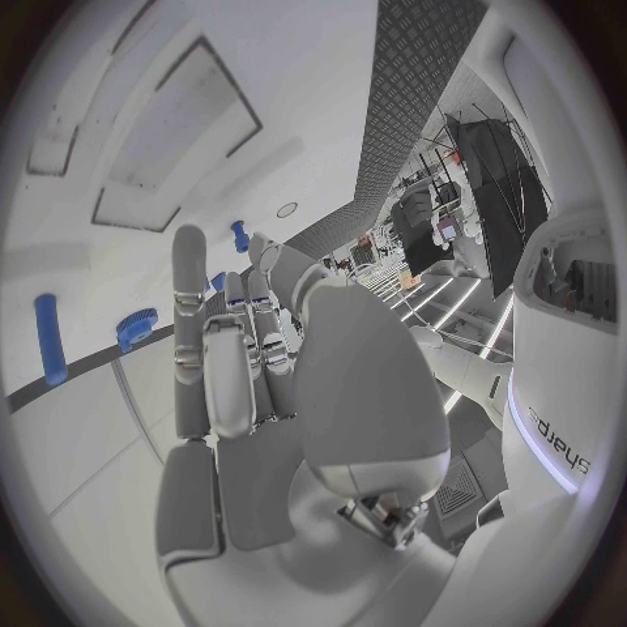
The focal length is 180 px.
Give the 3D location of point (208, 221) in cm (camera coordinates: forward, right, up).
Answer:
(10.9, -7.2, 5.4)

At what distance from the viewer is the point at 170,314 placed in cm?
24.3

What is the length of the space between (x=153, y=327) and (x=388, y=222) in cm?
318.9

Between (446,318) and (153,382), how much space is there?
3963 mm

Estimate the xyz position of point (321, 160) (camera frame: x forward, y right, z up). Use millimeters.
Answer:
(114, 11, 94)

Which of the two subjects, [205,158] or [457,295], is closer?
[205,158]

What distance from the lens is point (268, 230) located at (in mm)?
181

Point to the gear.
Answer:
(136,328)

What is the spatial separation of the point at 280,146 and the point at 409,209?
6.303 ft

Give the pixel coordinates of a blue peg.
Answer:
(48, 337)

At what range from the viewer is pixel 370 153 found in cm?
14.1

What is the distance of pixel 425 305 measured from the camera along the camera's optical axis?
3.335 m

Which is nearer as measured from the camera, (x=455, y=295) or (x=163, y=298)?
(x=163, y=298)

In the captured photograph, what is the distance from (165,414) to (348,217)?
993 mm

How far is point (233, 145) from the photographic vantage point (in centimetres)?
6.3

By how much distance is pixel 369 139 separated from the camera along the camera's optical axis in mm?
120

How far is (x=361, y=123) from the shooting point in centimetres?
9.2

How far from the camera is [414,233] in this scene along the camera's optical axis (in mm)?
2328

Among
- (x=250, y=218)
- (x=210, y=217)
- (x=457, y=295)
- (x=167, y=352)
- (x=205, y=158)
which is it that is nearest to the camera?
(x=205, y=158)
